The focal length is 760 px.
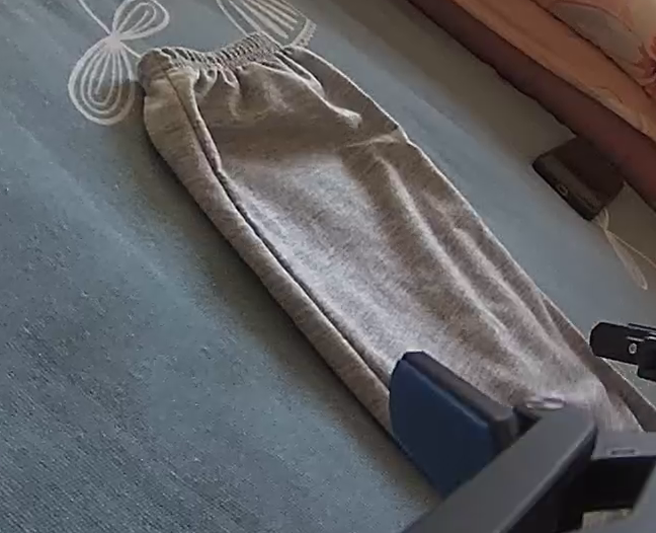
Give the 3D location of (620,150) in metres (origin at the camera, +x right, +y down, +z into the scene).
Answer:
(0.338, -0.122, 0.813)

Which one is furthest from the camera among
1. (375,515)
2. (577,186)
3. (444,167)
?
(577,186)

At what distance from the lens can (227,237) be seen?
315mm

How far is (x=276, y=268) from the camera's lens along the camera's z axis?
31.1 cm

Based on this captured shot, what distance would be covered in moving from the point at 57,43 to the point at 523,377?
290 mm

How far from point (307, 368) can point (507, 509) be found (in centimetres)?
21.9

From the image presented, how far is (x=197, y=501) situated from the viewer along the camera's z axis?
22.6 cm

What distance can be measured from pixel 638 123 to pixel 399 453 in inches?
25.00

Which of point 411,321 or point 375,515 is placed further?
point 411,321

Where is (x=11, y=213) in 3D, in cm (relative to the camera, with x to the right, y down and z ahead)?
(-11.3, -1.8, 25.3)

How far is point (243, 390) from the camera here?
269 mm

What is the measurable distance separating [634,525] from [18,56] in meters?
0.321

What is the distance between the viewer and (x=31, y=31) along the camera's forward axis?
1.093 ft

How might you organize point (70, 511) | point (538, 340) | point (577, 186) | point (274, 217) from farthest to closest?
point (577, 186)
point (538, 340)
point (274, 217)
point (70, 511)

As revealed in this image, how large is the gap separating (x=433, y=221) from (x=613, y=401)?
0.508 feet

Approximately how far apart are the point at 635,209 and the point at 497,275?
1.361ft

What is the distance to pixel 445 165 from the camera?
51.5 cm

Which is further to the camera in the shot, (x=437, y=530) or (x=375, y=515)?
(x=375, y=515)

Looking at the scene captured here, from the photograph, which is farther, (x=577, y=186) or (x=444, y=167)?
(x=577, y=186)

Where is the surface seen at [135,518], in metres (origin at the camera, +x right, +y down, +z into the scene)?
(-0.054, 0.075, 0.209)

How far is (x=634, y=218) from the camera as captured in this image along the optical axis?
0.744m

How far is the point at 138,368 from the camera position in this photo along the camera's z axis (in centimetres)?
24.6

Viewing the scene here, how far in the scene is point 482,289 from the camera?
0.410 m
